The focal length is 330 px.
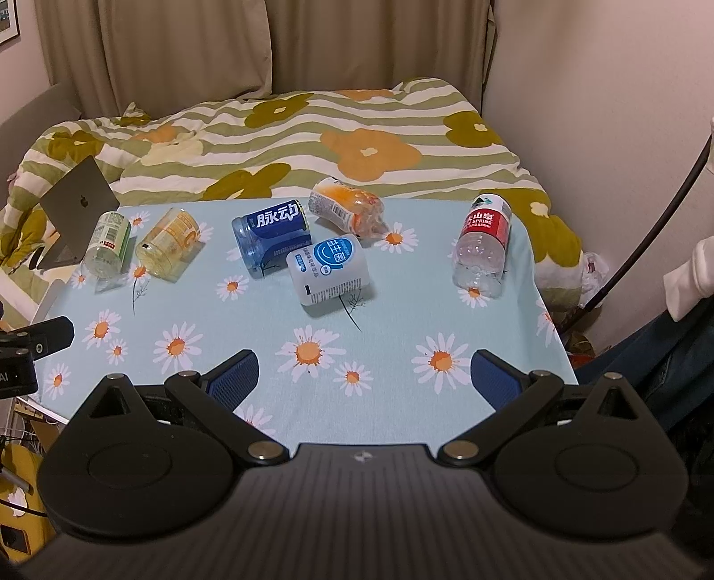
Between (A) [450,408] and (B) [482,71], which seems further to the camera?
(B) [482,71]

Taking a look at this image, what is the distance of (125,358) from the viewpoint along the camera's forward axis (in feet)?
1.020

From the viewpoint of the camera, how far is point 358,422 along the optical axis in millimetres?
283

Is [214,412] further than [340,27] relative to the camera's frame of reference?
No

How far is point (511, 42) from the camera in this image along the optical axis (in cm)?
95.4

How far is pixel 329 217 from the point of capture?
424 mm

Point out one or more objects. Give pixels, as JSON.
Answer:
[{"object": "dark cable", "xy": [647, 241]}]

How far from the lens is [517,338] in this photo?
0.334 m

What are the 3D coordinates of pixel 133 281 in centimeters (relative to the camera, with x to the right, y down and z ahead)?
(-31.8, 0.7, 38.7)

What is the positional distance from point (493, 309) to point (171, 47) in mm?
1653

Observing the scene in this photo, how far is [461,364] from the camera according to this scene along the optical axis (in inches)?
12.62

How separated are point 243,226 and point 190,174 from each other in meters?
0.706

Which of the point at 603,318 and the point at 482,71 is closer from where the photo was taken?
the point at 603,318

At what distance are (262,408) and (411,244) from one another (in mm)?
272

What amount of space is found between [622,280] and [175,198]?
122.8cm

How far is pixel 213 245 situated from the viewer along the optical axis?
430 mm

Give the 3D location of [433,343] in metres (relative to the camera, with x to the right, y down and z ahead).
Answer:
(0.074, 0.069, 0.337)

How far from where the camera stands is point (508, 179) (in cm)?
76.0
